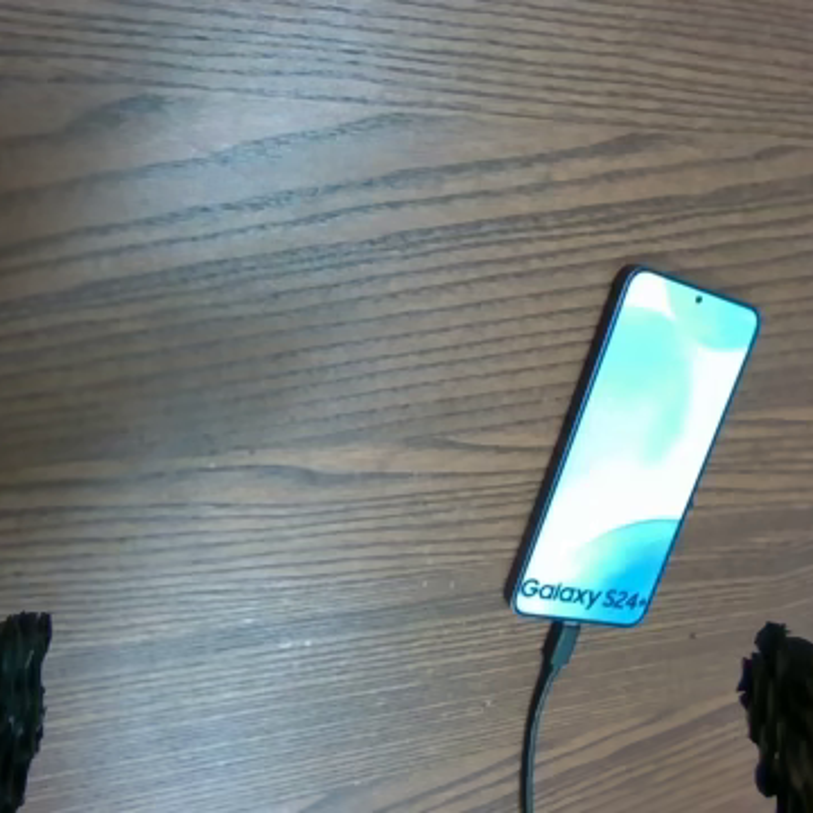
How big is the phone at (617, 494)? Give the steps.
True span ≈ 15.5 cm
Edge pixels: (572, 620), (693, 287)
Apparent span = √((693 - 572)² + (620 - 287)²) = 354 px
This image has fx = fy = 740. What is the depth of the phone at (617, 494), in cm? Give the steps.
Distance = focal length × true span / apparent span = 740 × 15.5 / 354 = 32.4 cm
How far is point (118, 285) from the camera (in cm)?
23.7
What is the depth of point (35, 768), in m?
0.274
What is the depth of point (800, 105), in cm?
30.8
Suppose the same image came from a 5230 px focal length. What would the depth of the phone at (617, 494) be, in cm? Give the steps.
Distance = focal length × true span / apparent span = 5230 × 15.5 / 354 = 229.0 cm
